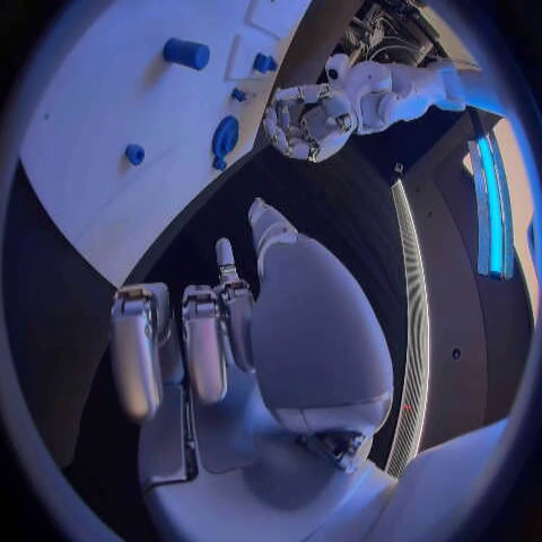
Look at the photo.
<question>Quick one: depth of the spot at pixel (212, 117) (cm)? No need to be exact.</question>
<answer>Around 16 cm.</answer>
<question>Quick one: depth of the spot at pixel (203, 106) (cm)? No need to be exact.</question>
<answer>Around 13 cm.</answer>
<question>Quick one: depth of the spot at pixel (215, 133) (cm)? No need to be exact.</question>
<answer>Around 19 cm.</answer>
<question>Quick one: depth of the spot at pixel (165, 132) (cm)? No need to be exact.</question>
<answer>Around 11 cm.</answer>
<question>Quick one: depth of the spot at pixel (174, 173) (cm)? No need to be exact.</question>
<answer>Around 16 cm.</answer>
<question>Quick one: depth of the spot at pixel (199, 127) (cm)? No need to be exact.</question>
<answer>Around 15 cm.</answer>
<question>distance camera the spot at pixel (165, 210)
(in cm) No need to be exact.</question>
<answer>Around 19 cm.</answer>
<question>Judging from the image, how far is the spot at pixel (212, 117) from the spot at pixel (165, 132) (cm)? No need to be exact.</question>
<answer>Around 8 cm.</answer>
